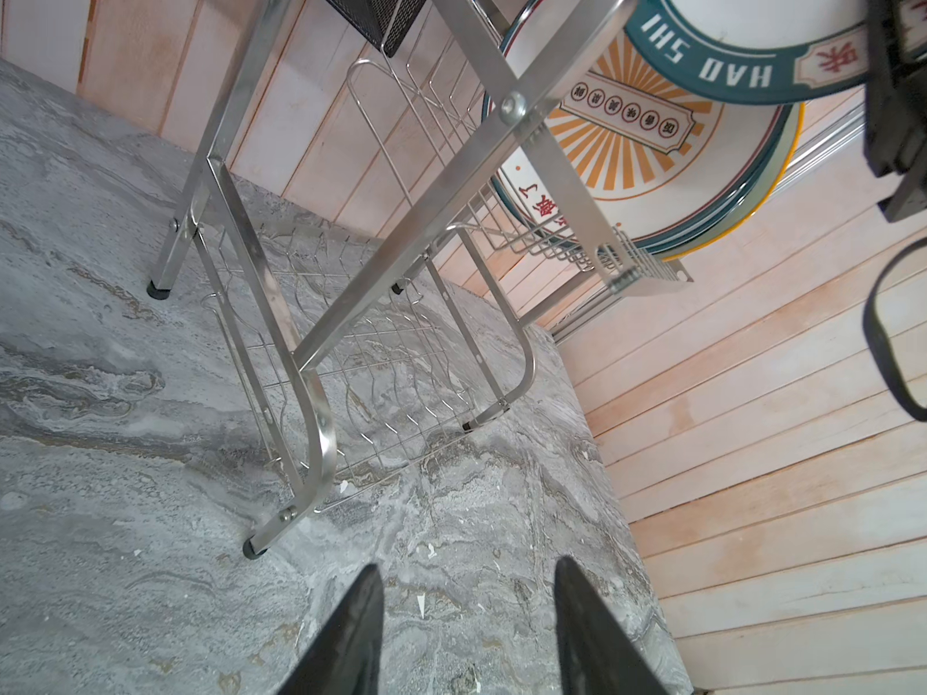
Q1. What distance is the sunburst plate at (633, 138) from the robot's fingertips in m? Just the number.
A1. 0.275

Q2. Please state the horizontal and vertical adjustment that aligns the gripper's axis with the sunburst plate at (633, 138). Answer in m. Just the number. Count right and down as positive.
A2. (0.111, -0.092)

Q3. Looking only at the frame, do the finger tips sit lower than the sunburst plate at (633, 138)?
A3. yes

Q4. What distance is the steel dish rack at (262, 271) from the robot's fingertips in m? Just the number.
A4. 0.222

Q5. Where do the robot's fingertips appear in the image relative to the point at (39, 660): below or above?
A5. above

